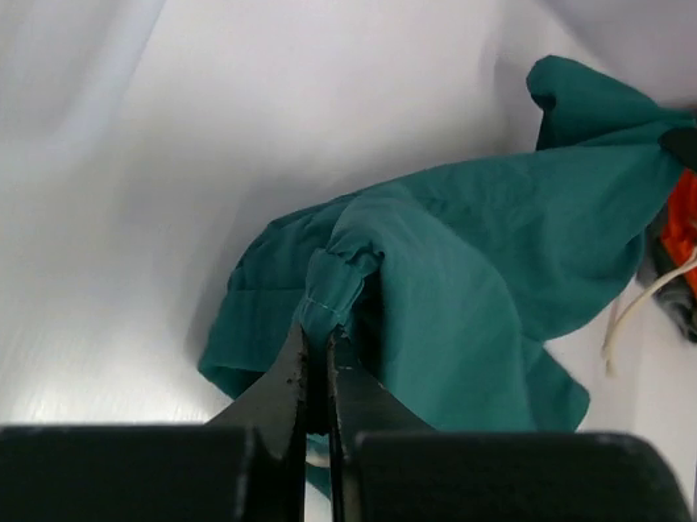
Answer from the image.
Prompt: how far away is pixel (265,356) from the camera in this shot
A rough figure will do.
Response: 28 cm.

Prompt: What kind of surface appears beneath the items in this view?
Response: The items are on a smooth, whitish, slightly shiny surface.

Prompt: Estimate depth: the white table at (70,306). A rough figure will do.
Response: 26 cm.

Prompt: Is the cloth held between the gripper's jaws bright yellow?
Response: No, it is dark green.

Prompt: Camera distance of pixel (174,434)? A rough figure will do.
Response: 3 cm.

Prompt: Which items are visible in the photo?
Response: Green cloth, black gripper, pale cord, orange and dark grey items.

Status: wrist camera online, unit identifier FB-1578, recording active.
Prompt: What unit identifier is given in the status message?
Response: FB-1578

